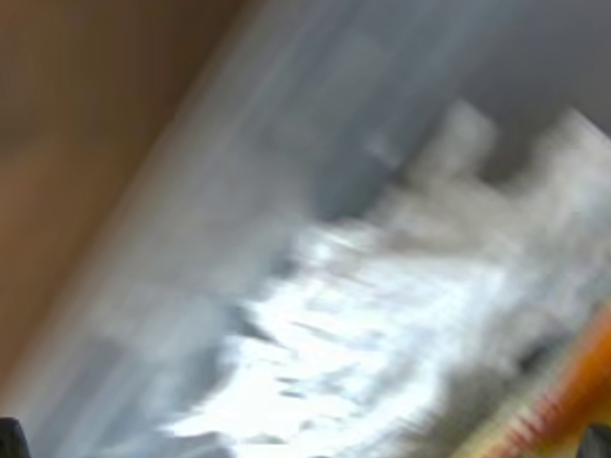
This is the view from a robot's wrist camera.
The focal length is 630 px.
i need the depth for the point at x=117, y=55 24.9 cm
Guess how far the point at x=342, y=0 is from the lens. 21.8 cm
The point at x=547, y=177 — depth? 17.0 cm
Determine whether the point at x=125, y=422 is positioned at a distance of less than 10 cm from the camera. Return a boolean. False
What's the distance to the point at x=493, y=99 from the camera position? 19.8 cm
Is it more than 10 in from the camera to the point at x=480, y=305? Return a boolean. False
